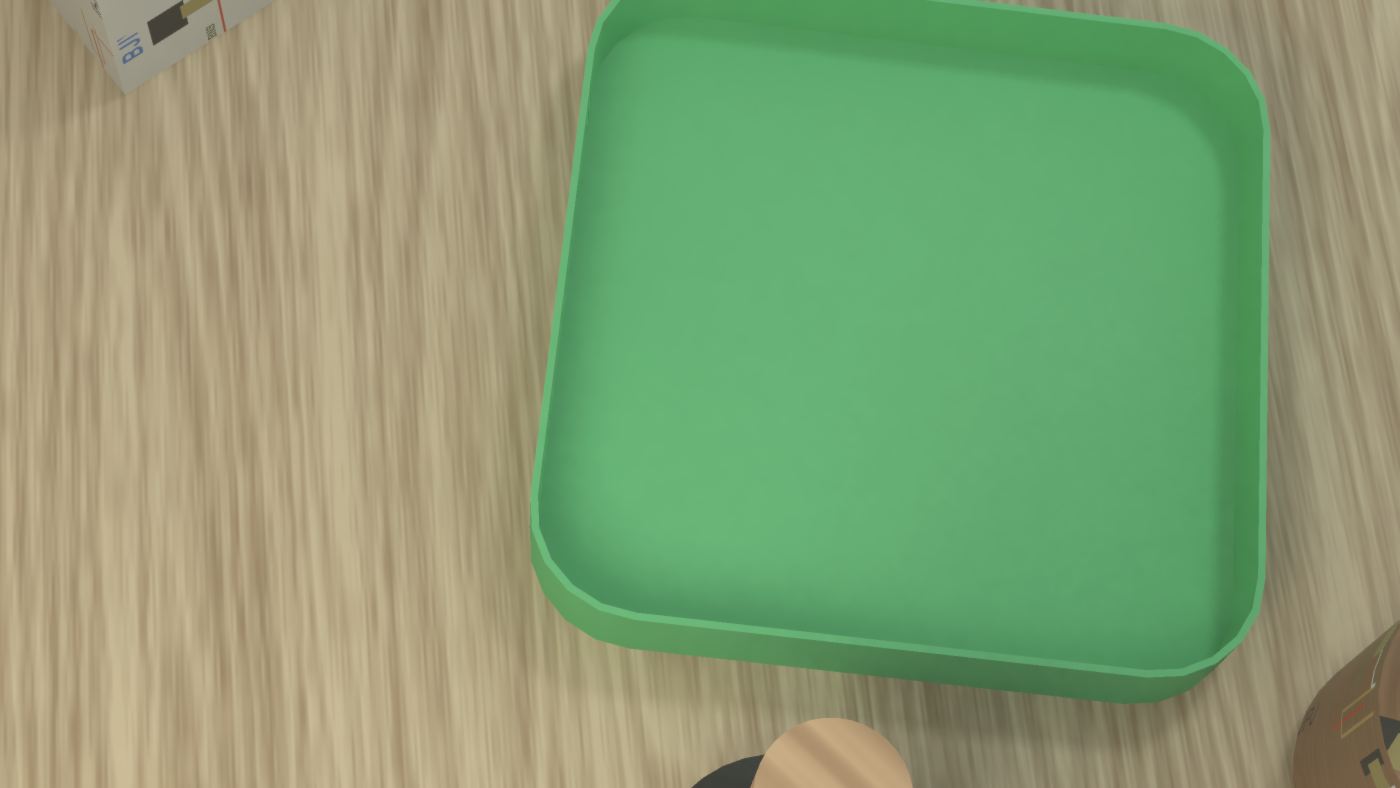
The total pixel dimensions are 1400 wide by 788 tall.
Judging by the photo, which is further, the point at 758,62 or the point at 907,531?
the point at 758,62

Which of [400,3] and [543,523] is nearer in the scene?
[543,523]

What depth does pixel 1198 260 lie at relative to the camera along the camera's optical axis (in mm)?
761

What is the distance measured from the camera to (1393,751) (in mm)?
625

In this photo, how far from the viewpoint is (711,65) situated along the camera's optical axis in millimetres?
774

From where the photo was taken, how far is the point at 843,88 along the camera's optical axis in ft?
2.540

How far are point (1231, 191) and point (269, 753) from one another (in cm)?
33.9

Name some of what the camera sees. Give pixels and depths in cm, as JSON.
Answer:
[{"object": "tray", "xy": [911, 345], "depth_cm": 74.4}]

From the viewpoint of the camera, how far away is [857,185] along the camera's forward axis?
0.762 metres

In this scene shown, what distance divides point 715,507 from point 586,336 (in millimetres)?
66

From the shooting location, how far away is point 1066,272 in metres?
0.756

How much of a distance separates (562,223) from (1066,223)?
0.510 feet

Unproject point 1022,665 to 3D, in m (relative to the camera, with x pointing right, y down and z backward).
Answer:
(0.089, 0.075, -0.684)

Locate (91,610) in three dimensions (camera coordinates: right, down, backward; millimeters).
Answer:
(-172, 61, -699)

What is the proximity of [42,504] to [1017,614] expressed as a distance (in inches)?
11.13

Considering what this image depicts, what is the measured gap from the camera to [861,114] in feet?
2.531

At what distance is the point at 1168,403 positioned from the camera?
2.436 feet
